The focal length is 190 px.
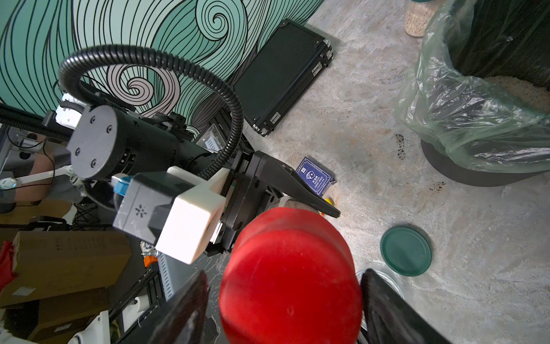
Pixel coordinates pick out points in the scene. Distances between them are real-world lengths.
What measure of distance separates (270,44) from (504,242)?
69.0 cm

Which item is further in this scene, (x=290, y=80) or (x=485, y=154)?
(x=290, y=80)

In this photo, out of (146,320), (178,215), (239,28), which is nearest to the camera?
(146,320)

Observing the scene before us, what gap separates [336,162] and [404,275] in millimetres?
247

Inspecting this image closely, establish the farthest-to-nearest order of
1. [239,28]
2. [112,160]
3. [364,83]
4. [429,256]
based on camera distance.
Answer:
1. [239,28]
2. [364,83]
3. [429,256]
4. [112,160]

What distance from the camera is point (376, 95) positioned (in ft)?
1.54

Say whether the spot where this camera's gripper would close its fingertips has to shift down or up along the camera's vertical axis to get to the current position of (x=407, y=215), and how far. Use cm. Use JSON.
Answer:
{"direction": "down", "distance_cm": 3.4}

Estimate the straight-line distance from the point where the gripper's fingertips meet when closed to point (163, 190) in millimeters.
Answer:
74

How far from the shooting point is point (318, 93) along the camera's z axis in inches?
21.45

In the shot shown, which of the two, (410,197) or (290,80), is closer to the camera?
(410,197)

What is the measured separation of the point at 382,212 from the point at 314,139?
0.23 metres

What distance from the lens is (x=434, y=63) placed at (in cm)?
19.5

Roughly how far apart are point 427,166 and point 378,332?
0.40 meters

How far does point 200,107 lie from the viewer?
693 millimetres

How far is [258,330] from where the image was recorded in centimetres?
7.8

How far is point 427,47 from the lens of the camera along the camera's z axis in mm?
207

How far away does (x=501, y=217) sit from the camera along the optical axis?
0.32 m

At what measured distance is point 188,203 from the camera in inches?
3.92

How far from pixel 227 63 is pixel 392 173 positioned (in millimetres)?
577

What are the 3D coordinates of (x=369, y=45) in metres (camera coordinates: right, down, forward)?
(0.236, -0.304, 0.507)

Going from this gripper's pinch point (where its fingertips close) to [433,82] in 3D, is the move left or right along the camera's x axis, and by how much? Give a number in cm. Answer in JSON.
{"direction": "right", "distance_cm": 15.5}

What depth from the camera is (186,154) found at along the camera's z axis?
0.20 metres

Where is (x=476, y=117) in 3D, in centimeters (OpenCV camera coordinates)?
(18.0, -4.5, 17.7)

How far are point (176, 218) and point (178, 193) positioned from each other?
0.01 m

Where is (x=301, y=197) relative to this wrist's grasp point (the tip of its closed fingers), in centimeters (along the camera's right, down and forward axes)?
(1.9, -2.8, 7.5)

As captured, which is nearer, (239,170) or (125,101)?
(239,170)

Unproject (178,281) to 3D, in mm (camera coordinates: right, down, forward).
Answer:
(-325, 334, 616)
